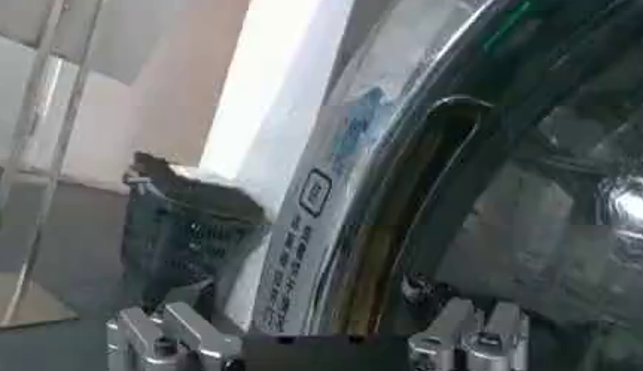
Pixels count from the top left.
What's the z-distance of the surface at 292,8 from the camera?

176.8 centimetres

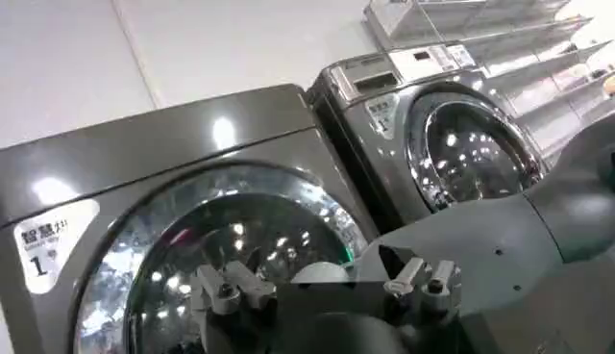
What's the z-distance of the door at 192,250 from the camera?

58.3 centimetres

